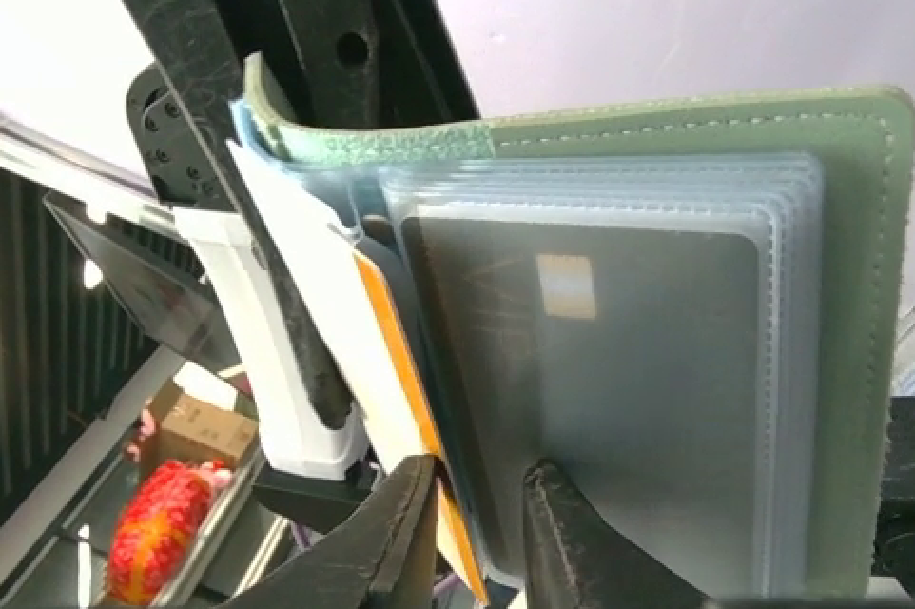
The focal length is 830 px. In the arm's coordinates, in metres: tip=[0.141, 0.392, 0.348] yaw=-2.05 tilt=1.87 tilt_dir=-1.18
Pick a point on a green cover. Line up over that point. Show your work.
Green cover: at (853, 124)
Spot straight below the gripper: (475, 471)
Error right in the image ≈ 0.069 m
Error up in the image ≈ -0.045 m (as if seen from straight overhead; perspective puts the point's pixel above the landing spot)
Image right, in the arm's axes = (cos(yaw), sin(yaw)) = (cos(-2.05), sin(-2.05)) = (-0.461, -0.887)
Image up, in the arm's axes = (-sin(yaw), cos(yaw)) = (0.887, -0.461)
Move = error right * image right + error up * image up = 0.069 * (-0.461, -0.887) + (-0.045) * (0.887, -0.461) = (-0.072, -0.040) m
Target = tip + move = (0.141, 0.392) + (-0.072, -0.040) = (0.069, 0.352) m
Distance to move = sqrt((-0.072)^2 + (-0.040)^2) = 0.082 m
Already lined up (within 0.02 m)? 0.082 >= 0.02, so no
